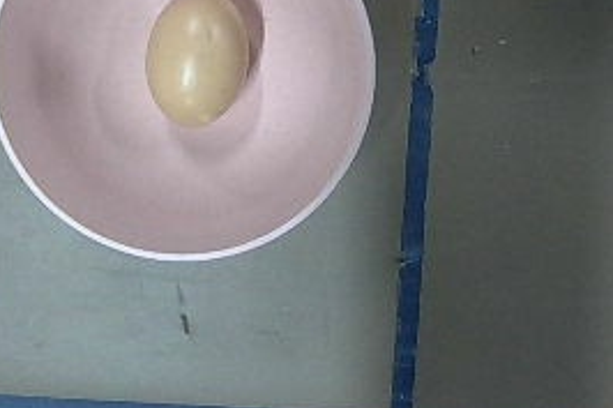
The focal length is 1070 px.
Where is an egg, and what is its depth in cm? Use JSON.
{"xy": [197, 56], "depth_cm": 43.6}
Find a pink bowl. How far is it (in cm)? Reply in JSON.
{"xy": [141, 183], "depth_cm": 45.6}
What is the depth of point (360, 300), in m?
0.49
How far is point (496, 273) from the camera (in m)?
0.48
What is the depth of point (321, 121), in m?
0.44
